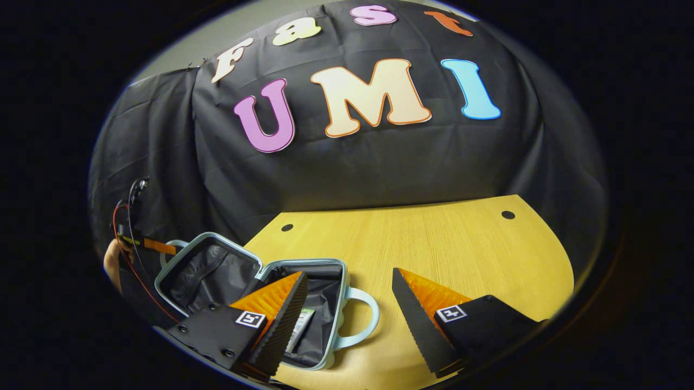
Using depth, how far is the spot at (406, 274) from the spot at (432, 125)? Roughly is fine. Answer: 22 inches
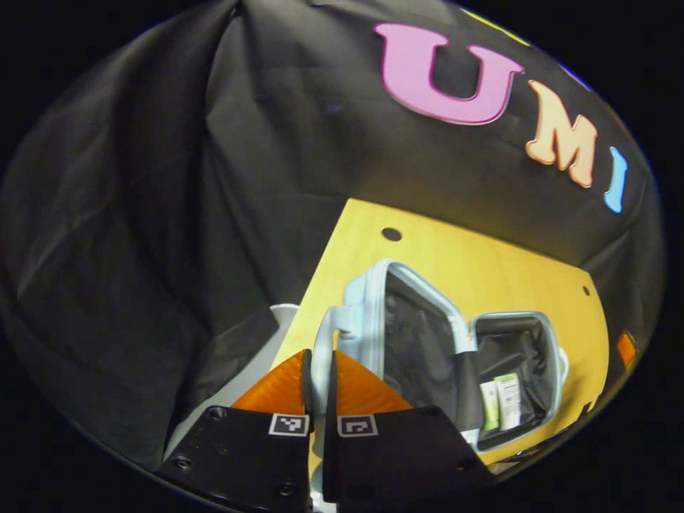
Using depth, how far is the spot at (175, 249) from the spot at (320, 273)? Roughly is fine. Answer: 17 inches
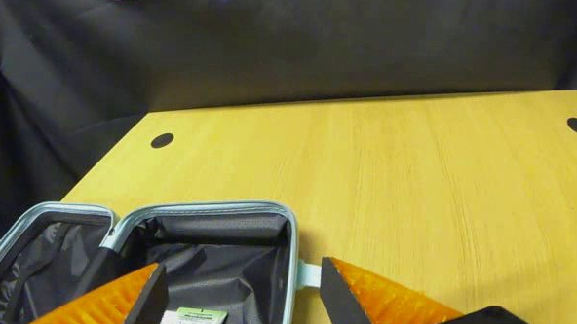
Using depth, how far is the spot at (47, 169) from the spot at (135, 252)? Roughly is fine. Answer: 26 inches
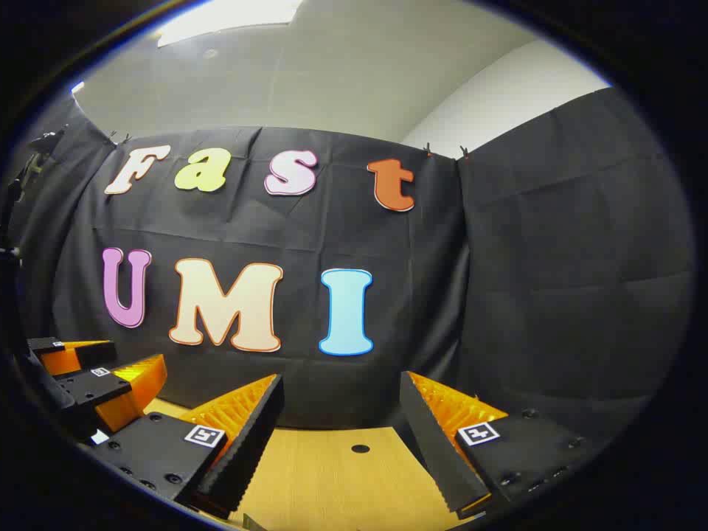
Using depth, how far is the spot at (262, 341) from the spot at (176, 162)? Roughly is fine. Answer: 36 inches
